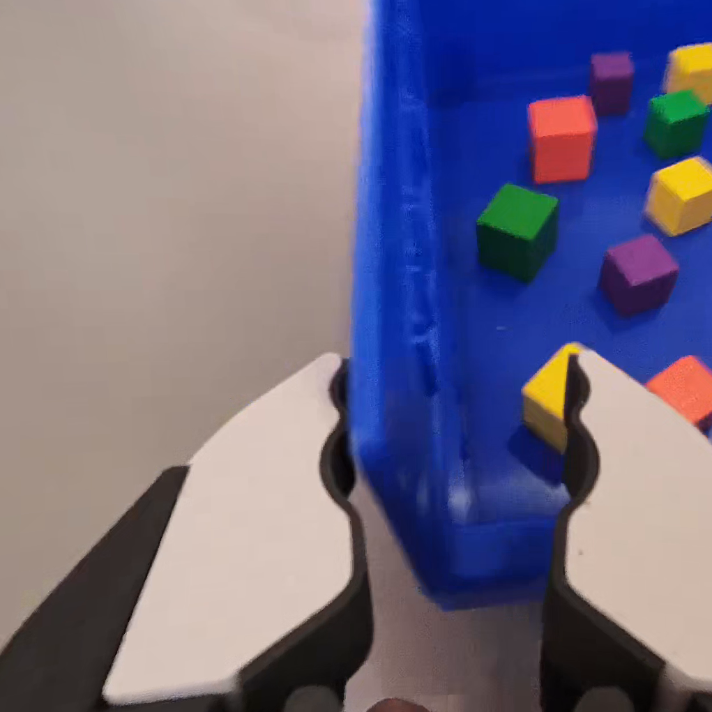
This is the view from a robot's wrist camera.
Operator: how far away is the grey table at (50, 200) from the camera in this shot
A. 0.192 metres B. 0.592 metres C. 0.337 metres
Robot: C.
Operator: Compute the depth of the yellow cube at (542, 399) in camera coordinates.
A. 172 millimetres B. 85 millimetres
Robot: A.
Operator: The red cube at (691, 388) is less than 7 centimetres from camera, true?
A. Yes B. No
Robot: B.
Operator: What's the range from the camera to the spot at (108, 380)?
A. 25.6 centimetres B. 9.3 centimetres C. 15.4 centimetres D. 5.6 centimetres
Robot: A.
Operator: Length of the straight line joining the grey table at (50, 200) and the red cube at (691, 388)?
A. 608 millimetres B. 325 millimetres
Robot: B.
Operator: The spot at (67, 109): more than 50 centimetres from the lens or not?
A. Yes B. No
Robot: B.
